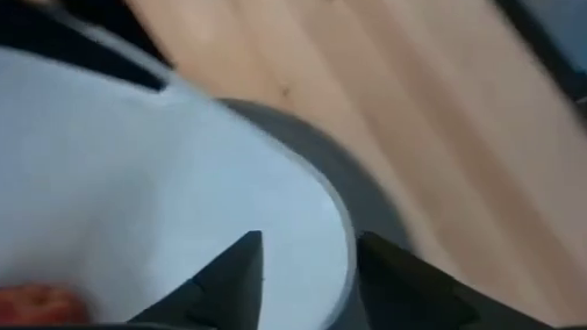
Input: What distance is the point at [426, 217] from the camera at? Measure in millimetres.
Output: Around 299 mm.
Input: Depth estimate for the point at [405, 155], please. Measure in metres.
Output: Its depth is about 0.309 m.
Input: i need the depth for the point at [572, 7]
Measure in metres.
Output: 0.315 m or so.
